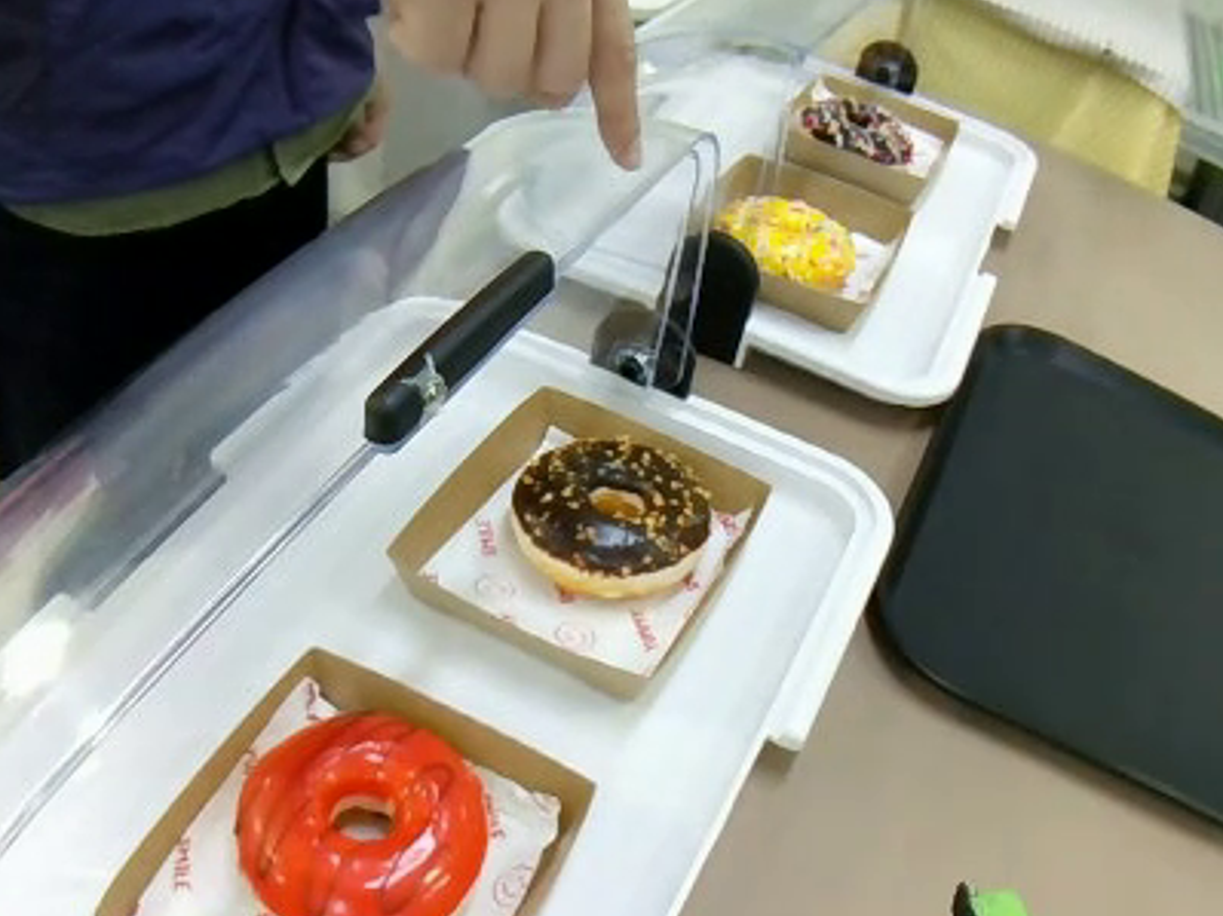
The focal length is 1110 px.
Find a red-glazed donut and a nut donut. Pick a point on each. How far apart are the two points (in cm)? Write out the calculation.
Red-glazed donut: at (387, 889), depth ≈ 37.2 cm
Nut donut: at (611, 513), depth ≈ 51.6 cm
Gap in the image plane ≈ 16.3 cm
Depth gap = 51.6 - 37.2 = 14.4 cm
Distance = sqrt(gap in the image plane^2 + depth gap^2) = sqrt(16.3^2 + 14.4^2) = 21.7 cm
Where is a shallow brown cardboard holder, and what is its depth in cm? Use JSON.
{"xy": [354, 687], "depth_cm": 43.7}
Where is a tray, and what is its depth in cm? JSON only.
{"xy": [1101, 574], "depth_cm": 56.6}
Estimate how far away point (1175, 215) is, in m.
0.890
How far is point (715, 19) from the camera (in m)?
0.605
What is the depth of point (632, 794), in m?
0.447
